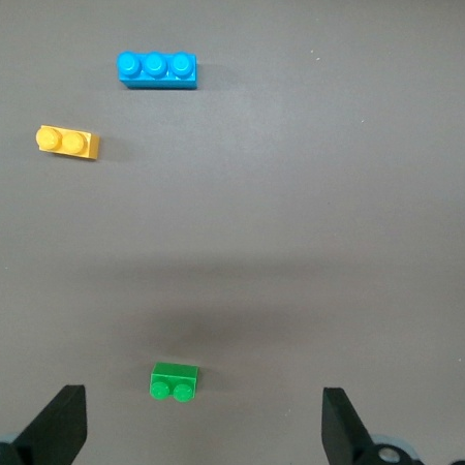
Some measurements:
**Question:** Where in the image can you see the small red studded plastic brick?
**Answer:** No small red studded plastic brick in view.

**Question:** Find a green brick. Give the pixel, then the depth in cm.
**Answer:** 175,380, 56.0 cm

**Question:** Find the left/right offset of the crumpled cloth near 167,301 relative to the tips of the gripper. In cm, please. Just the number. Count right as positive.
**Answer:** Crumpled cloth not visible.

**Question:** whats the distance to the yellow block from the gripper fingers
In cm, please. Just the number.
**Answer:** 41.7

